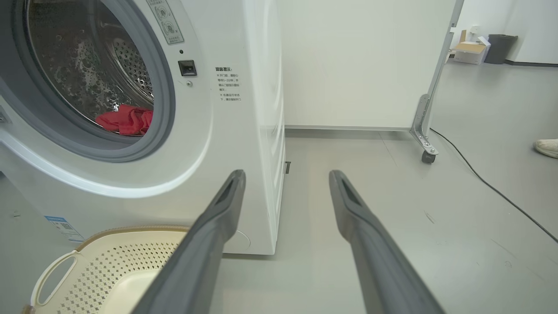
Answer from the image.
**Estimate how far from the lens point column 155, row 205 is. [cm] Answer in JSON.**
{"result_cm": 43.7}

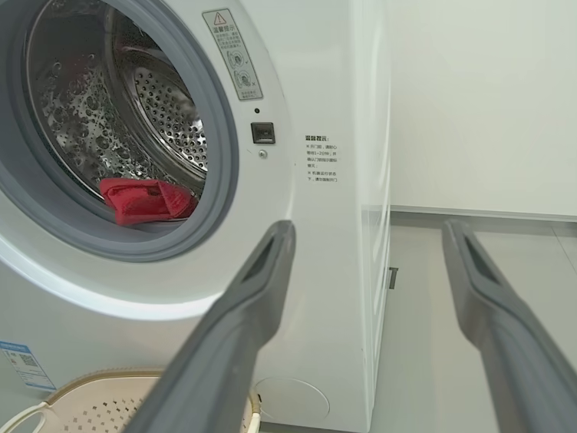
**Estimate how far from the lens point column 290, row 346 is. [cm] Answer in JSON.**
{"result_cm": 46.8}

